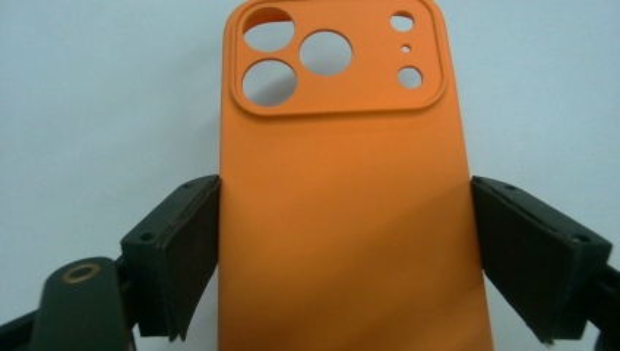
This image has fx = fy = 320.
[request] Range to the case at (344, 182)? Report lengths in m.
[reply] 0.083 meters
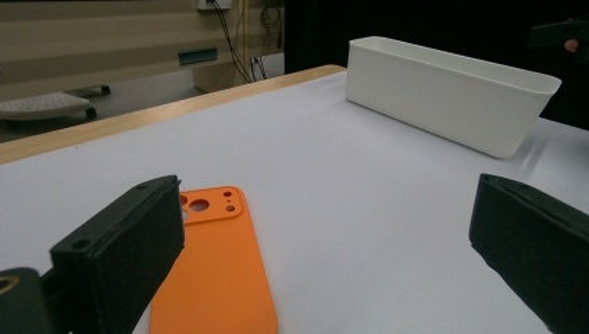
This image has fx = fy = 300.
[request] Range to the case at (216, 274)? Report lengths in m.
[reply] 0.204 meters
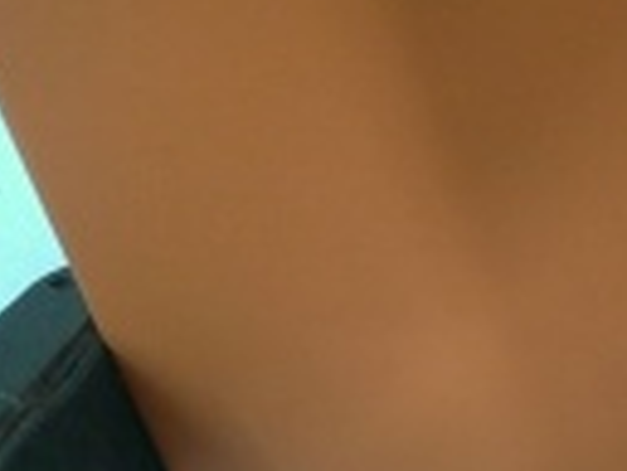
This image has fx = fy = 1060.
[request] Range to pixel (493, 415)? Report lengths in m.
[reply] 0.072 meters
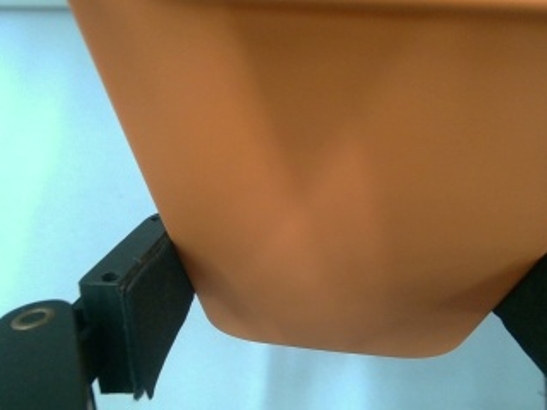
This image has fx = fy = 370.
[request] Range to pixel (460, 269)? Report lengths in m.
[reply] 0.067 meters
